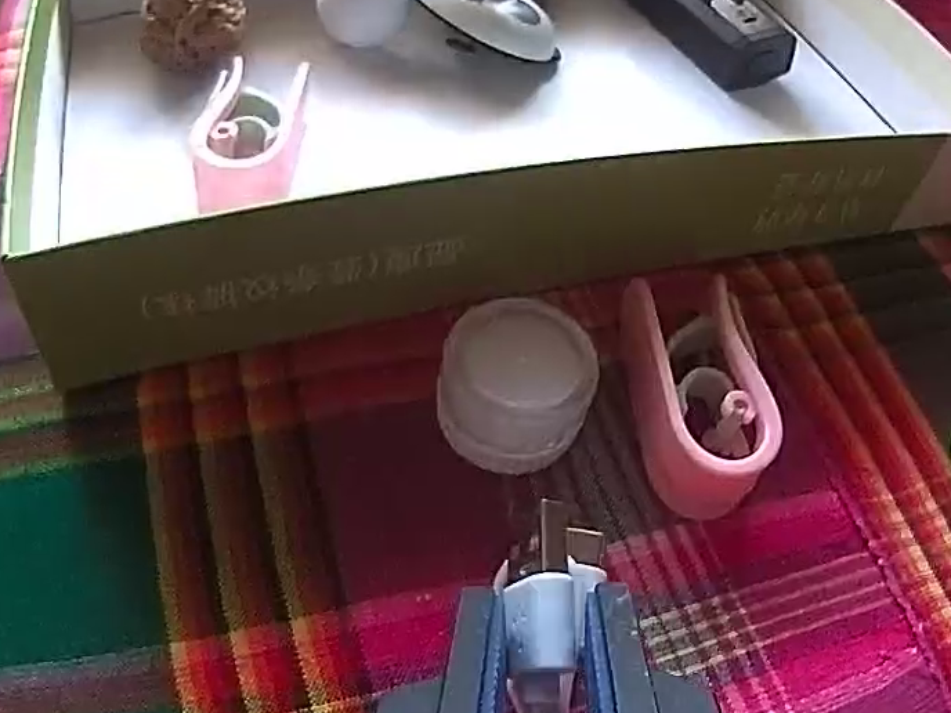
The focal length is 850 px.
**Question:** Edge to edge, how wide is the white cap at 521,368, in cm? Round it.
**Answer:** Maybe 3 centimetres.

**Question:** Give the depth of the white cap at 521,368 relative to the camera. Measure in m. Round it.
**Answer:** Maybe 0.15 metres.

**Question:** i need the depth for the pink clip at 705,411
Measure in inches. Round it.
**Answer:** Close to 6 inches.

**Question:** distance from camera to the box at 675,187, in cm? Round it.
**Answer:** It's about 17 centimetres away.

